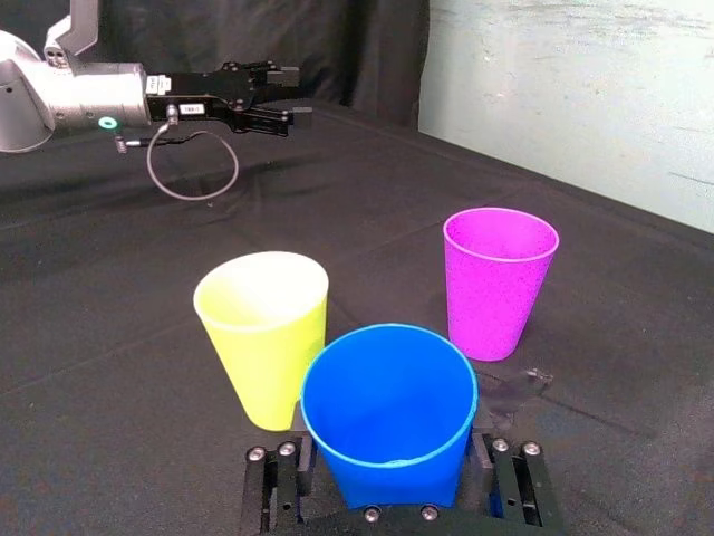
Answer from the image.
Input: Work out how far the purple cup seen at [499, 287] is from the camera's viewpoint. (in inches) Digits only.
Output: 9.3
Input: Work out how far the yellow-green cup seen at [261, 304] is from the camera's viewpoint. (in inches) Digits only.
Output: 9.5
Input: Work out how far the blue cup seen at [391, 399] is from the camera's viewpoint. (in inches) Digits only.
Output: 7.4
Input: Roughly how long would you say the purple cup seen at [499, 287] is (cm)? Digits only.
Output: 9.6
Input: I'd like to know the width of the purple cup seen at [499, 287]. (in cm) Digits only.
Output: 5.3
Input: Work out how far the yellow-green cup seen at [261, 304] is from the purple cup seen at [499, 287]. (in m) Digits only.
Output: 0.129
